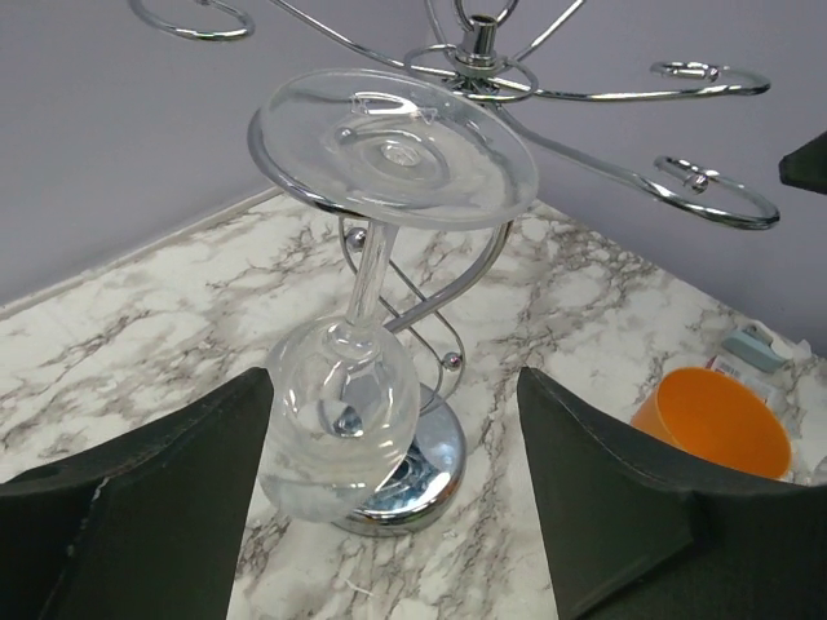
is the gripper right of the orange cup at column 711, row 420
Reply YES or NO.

NO.

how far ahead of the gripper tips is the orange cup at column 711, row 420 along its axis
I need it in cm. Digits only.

8.7

